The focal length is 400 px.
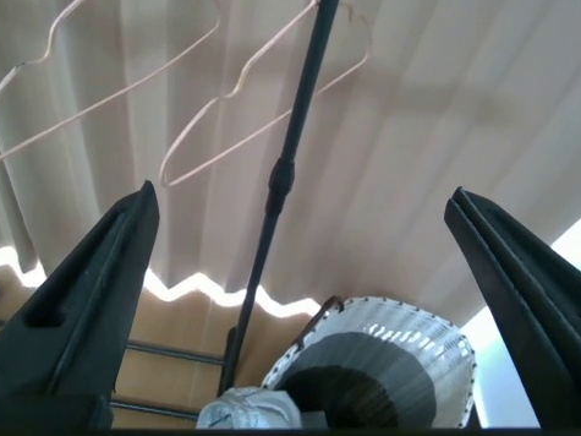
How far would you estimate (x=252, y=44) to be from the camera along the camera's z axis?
0.748m

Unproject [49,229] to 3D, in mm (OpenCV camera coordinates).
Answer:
(-661, 32, 1056)

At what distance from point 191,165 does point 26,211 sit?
45.9 cm

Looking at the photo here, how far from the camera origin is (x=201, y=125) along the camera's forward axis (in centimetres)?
86.8

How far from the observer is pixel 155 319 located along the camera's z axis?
1.122 metres

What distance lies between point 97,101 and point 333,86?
0.483 metres

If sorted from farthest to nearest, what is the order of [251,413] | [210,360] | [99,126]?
[210,360] → [99,126] → [251,413]

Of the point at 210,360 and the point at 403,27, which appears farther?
the point at 210,360

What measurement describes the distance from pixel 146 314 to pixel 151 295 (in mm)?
61

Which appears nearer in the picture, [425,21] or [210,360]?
[425,21]

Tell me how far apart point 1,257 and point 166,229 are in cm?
49.6

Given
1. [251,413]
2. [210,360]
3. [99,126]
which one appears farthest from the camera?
[210,360]

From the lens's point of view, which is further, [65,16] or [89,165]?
[89,165]

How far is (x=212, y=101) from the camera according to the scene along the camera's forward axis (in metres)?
0.811

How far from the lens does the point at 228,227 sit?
1.113 meters

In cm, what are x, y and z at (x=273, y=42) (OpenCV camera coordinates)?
(-3.2, -32.6, 73.1)

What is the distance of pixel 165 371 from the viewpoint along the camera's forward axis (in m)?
1.039

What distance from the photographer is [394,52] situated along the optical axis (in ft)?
2.534

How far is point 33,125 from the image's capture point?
82.0cm

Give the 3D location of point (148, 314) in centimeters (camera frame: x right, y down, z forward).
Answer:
(-41.0, 27.8, 113.0)

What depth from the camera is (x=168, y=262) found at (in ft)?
3.921

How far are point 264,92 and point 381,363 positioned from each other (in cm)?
71.9

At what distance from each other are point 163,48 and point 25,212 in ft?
1.965
